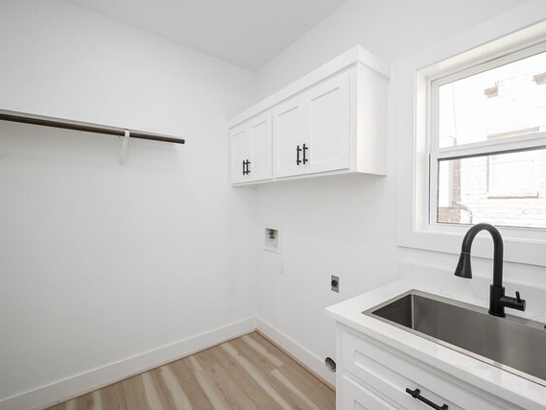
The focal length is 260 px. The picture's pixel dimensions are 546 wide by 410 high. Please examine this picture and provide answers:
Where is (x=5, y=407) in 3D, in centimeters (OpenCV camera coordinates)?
(-172, 130, 172)

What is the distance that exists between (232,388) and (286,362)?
51 centimetres

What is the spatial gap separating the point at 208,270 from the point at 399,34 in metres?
2.36

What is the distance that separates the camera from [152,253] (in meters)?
2.23

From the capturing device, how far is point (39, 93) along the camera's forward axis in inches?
71.0

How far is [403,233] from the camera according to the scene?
1.48 metres

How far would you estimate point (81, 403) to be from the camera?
1.85 meters

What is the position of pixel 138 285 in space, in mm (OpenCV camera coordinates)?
(-1108, 668, 2180)

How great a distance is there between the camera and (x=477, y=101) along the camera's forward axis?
1.35 meters

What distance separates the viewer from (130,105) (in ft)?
6.96

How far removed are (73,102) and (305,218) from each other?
193cm

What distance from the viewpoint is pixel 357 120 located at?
1370 mm

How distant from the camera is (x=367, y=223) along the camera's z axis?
1.69 m

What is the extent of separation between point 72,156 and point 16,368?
146 cm

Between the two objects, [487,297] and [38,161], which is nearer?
[487,297]

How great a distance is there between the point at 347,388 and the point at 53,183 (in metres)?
2.20

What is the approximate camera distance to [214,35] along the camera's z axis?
2201 mm

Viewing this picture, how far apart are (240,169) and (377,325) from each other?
5.86ft

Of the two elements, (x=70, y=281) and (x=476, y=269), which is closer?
(x=476, y=269)

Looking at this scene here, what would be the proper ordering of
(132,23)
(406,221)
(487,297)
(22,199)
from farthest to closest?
(132,23), (22,199), (406,221), (487,297)

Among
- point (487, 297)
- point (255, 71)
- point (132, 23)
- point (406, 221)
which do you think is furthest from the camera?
point (255, 71)

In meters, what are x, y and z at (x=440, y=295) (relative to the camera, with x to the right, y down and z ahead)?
(0.84, 0.45, 1.27)

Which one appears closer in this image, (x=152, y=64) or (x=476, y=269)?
(x=476, y=269)
